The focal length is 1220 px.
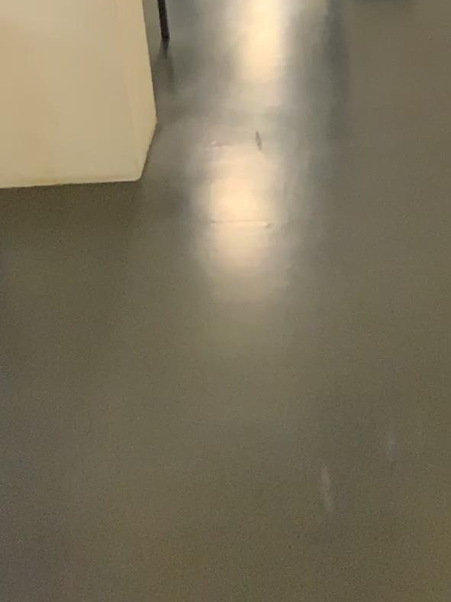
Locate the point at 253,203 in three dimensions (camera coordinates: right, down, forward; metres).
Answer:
(0.08, -0.27, 3.38)

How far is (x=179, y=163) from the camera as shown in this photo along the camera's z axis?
3.66 metres

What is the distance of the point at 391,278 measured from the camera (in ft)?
9.69

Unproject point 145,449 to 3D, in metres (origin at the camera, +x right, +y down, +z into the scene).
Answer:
(-0.16, 0.29, 2.44)

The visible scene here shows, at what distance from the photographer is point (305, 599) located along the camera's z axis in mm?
2049

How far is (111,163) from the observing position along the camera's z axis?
3582 millimetres

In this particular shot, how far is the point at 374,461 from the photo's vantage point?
2.34 meters

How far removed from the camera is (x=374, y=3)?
16.0ft

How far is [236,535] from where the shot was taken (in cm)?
220

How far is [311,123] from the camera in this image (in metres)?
3.84

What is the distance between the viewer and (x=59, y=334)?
2.85m
